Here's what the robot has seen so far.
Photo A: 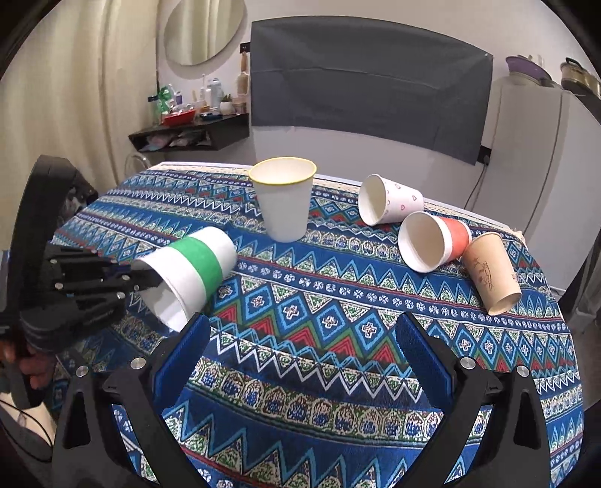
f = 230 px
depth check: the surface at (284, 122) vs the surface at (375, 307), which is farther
the surface at (284, 122)

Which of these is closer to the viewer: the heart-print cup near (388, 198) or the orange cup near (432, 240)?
the orange cup

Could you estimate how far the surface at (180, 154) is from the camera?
121.0 cm

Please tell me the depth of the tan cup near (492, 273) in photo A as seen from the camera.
19.3 cm

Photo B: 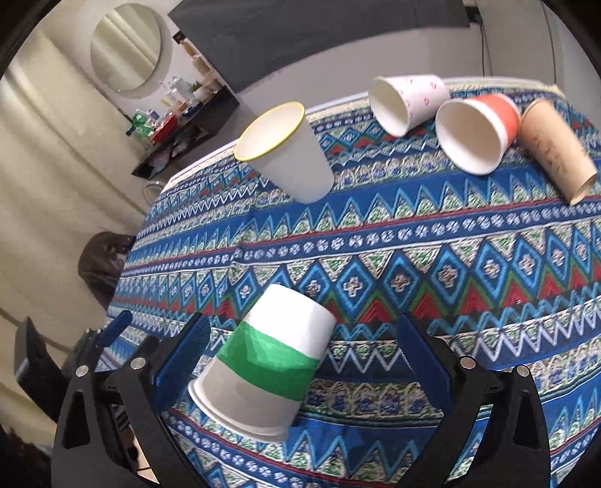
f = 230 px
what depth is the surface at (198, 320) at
9.8 cm

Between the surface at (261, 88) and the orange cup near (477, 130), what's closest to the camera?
the orange cup near (477, 130)

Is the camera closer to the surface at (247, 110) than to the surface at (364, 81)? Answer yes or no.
no

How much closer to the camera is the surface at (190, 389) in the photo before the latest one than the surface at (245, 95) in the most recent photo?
78.5 cm

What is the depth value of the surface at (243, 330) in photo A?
19.3 cm

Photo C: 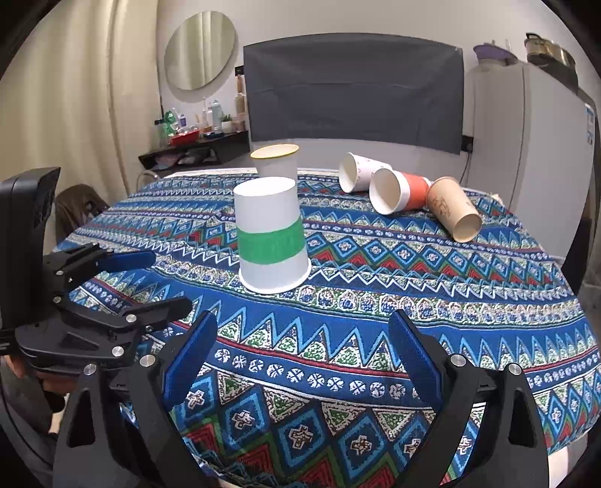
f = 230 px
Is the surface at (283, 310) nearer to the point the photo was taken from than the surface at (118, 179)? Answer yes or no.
yes

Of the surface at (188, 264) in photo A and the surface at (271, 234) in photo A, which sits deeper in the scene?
the surface at (271, 234) in photo A

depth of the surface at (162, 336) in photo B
25.4 cm

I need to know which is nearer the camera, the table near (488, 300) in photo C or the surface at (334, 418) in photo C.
the surface at (334, 418) in photo C

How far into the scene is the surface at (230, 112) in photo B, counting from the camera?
91.5 cm

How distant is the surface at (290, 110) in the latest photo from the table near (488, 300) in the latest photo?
119.9 cm

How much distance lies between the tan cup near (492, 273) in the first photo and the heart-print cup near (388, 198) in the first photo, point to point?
16.8 cm

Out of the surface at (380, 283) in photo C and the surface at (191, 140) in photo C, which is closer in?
the surface at (380, 283) in photo C

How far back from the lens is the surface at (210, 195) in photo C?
45.4 cm

